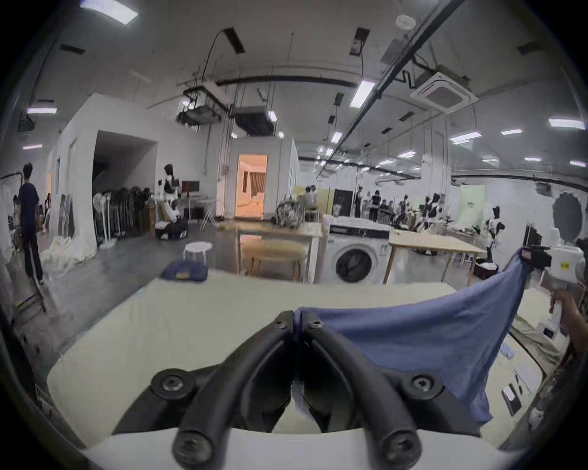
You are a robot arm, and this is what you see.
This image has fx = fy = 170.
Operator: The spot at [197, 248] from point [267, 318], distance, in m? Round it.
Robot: roughly 1.4 metres
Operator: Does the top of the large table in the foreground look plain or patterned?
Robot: The tabletop looks plain, with no obvious pattern.
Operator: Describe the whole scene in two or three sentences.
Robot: A large, bright indoor workspace has a pale table in the foreground, where black gripper arms and another device at the right are near a stretched piece of fabric. Behind it are wooden tables, a front-loading washing machine, clothing racks and several robot-like figures. Pipes, lights and air-conditioning equipment hang from the high ceiling.
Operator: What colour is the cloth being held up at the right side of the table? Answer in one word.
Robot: Blue
